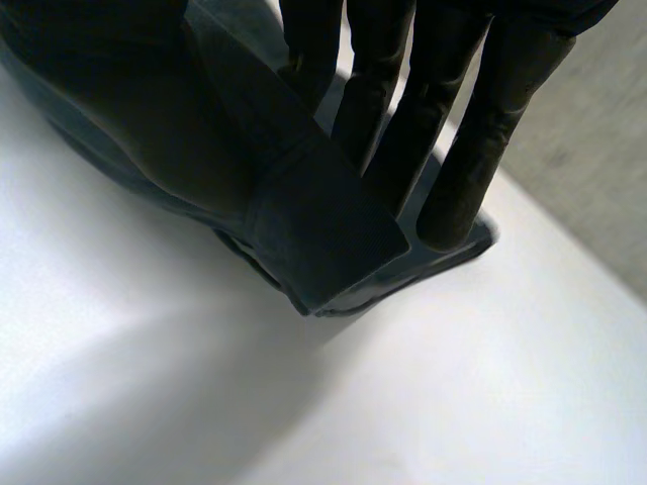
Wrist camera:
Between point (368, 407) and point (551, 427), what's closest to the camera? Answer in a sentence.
Comparing how far point (368, 407) and point (551, 427) are from the camera, the nearer is point (368, 407).

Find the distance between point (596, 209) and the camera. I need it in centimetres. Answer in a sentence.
Relative to the camera, point (596, 209) sits at a depth of 59.1 cm.

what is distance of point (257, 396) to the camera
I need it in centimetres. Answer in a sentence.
The z-distance from the camera to point (257, 396) is 21.4 cm.

